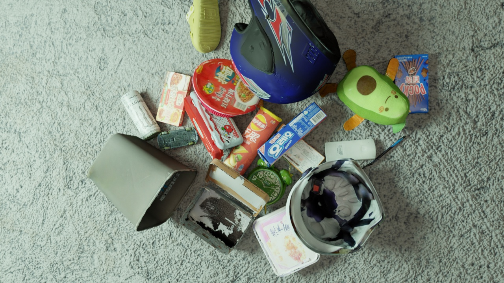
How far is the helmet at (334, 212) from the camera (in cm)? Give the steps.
Edges: (285, 206), (382, 206)
Actual size ~ 25.1 cm
Size in the image = 382 - 285 = 97 px
Focal length ~ 360 px
Distance = focal length * actual size / size in the image = 360 * 25.1 / 97 = 93.2 cm
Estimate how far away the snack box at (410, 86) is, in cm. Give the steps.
Edges: (411, 54), (412, 113)
Actual size ~ 15.7 cm
Size in the image = sqrt((412 - 411)**2 + (113 - 54)**2) = 59 px
Distance = focal length * actual size / size in the image = 360 * 15.7 / 59 = 95.8 cm
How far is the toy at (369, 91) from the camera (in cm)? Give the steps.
Edges: (319, 94), (405, 95)
Actual size ~ 22.6 cm
Size in the image = sqrt((405 - 319)**2 + (95 - 94)**2) = 86 px
Distance = focal length * actual size / size in the image = 360 * 22.6 / 86 = 94.6 cm
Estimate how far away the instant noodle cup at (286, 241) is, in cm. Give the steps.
Edges: (271, 211), (301, 269)
Actual size ~ 18.2 cm
Size in the image = sqrt((301 - 271)**2 + (269 - 211)**2) = 65 px
Distance = focal length * actual size / size in the image = 360 * 18.2 / 65 = 100.8 cm
